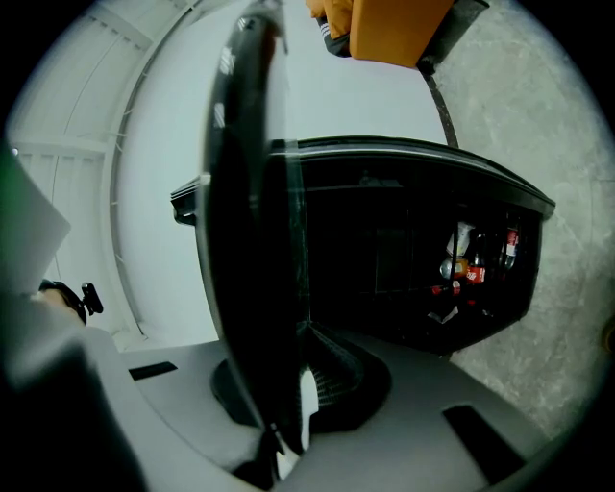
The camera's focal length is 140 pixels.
Quick check: how far is the fridge at [405, 251] from the shelf at [384, 231] in cm? Round it. -> 11 centimeters
Quick check: how far is the spot at pixel [432, 290] from the spot at pixel [305, 132] in cm? Round it. -> 69 centimeters
Quick check: how far is the spot at pixel [375, 339] from the spot at pixel [183, 215] in cm? Round it. -> 51 centimeters
Quick check: how far is the spot at pixel [355, 118] from the spot at pixel [353, 151] in cm? Round it. -> 43 centimeters
Out of the spot at pixel [375, 339] and the fridge at [405, 251], which is closer in? -> the spot at pixel [375, 339]
